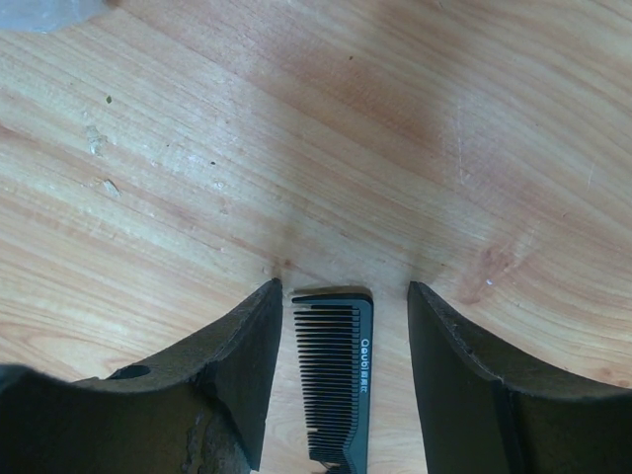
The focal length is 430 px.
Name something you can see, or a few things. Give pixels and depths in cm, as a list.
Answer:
- comb (337, 375): 16.8 cm

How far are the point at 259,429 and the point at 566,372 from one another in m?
0.074

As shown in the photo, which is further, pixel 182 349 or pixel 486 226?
pixel 486 226

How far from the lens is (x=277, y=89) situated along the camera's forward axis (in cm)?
11.8

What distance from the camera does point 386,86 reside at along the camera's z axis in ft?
0.376

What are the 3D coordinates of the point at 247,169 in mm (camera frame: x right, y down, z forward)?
(-20, -20, 130)

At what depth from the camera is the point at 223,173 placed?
132mm

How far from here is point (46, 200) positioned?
0.465 feet

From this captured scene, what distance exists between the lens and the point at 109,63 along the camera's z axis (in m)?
0.118

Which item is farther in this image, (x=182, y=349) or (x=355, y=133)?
(x=355, y=133)

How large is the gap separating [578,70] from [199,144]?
10.7cm

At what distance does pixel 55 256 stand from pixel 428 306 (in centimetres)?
12.7

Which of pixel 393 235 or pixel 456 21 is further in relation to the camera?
pixel 393 235

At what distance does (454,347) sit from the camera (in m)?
0.086

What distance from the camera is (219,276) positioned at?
6.00 inches

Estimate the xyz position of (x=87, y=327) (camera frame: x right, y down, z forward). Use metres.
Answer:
(-0.087, 0.035, 0.170)

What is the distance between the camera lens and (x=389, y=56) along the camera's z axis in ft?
0.363
